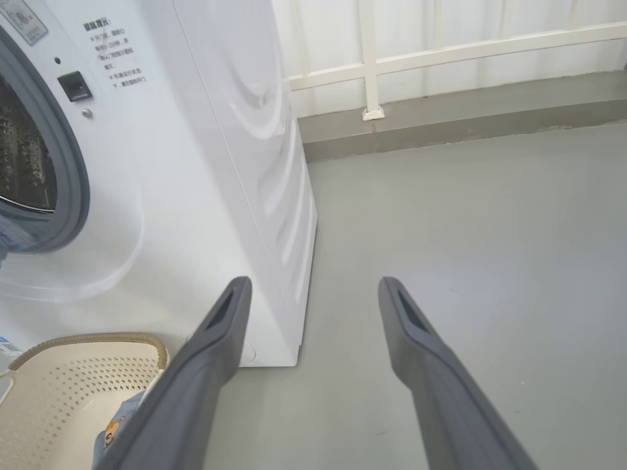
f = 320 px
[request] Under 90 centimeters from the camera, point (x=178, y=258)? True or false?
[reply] true
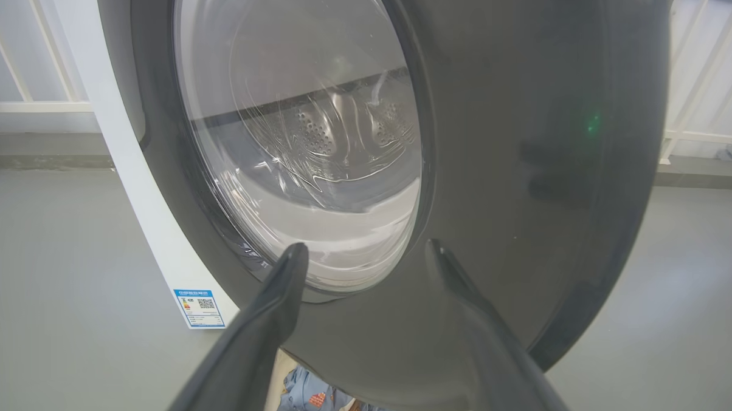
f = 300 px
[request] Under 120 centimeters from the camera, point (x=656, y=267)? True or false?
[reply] true
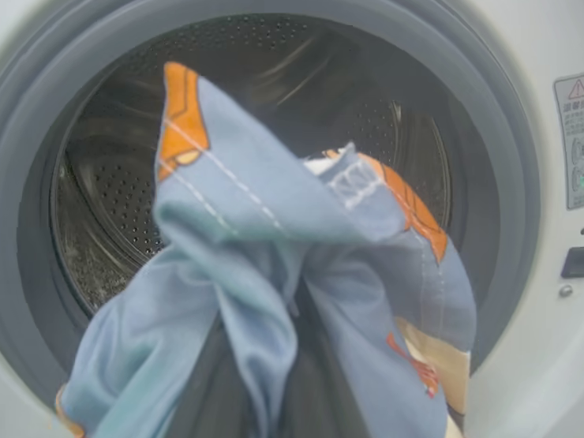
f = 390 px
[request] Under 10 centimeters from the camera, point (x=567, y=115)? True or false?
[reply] false
